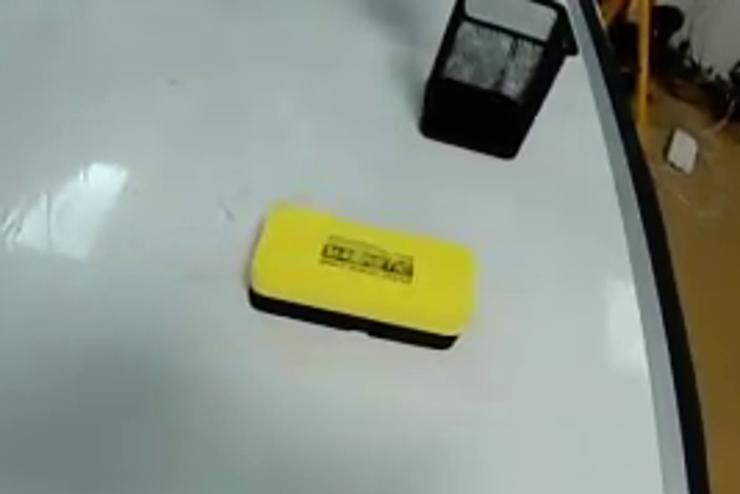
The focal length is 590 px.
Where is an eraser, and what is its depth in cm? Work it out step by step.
Pixel: (364, 273)
Opposite edges: (253, 250), (472, 298)
Apparent size = √((472 − 253)² + (298 − 250)²) = 224 px
True size ≈ 11.1 cm
Distance from the camera = focal length × true size ÷ apparent size = 590 × 11.1 ÷ 224 = 29.2 cm
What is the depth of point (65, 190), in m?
0.286
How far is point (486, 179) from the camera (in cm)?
38.3
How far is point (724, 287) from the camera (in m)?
1.636
